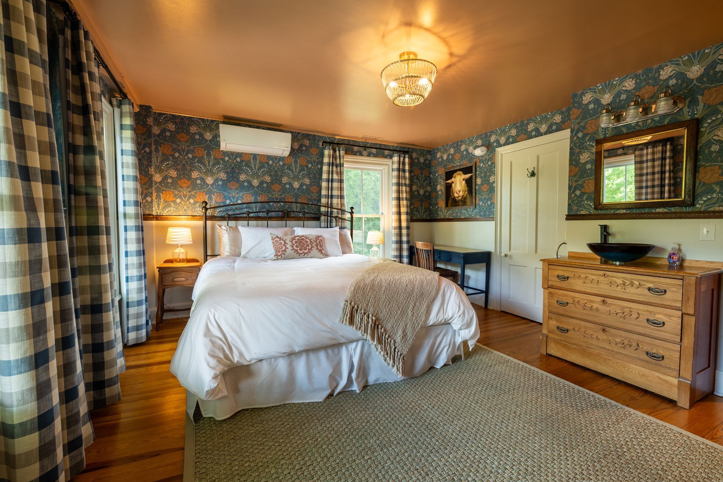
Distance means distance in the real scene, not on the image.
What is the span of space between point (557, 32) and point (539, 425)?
2.44 metres

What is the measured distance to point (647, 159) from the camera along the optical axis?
2.62 meters

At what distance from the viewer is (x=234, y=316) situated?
1.86 metres

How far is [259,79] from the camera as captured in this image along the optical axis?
2.85 meters

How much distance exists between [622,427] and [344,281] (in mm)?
1805

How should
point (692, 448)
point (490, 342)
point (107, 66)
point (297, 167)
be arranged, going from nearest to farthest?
point (692, 448) < point (107, 66) < point (490, 342) < point (297, 167)

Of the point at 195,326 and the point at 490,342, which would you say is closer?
the point at 195,326

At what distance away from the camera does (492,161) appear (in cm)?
436

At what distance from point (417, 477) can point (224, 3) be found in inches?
105

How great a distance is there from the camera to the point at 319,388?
82.7 inches

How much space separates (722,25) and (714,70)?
13.9 inches

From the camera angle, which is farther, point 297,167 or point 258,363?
point 297,167

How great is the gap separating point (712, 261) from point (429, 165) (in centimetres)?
371

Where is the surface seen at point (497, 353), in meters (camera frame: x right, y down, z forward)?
(1.19, 0.98, 2.86)

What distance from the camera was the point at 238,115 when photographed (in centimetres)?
381

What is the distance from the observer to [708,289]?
2.14 meters

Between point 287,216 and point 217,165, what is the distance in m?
1.04

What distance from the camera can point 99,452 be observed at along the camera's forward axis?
1.63m

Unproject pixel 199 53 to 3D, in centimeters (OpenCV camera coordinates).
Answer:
(-121, -140, 243)

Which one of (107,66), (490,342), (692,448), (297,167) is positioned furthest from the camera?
(297,167)

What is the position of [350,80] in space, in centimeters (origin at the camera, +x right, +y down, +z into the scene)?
(-10, -141, 288)

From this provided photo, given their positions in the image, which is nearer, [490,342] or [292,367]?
[292,367]

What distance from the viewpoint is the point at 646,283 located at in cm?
222
